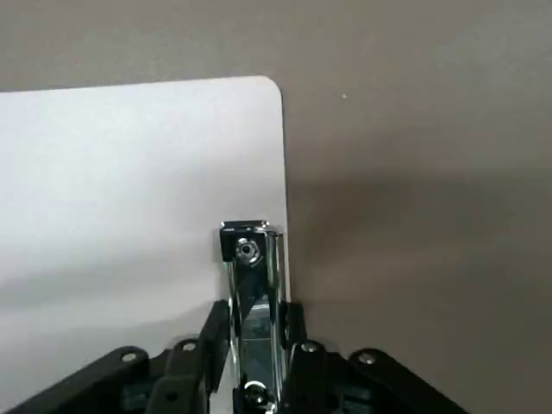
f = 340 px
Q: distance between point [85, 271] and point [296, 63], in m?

My estimate is 0.135 metres.

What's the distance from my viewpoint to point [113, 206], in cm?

It's 15.2 centimetres away.

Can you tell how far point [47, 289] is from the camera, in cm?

16.0 centimetres from the camera.

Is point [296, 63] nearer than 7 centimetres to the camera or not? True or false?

False.

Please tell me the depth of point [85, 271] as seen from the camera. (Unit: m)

Maybe 0.158 metres.

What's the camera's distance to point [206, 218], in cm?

Around 15.1 centimetres.

